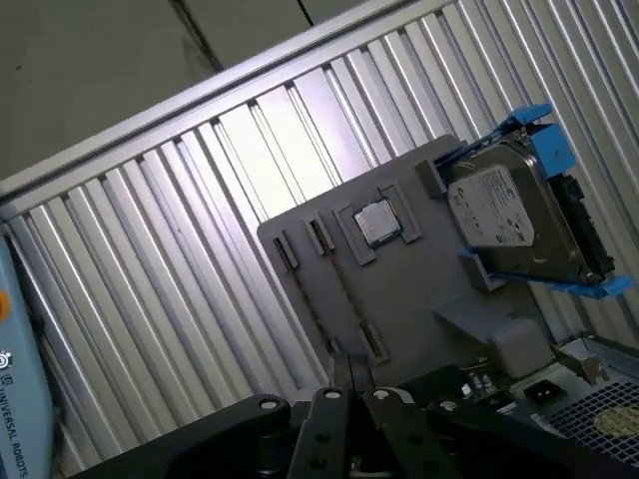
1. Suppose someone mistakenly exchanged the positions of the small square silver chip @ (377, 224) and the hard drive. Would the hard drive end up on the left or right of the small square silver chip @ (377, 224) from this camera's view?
left
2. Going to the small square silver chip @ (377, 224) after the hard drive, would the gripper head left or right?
left
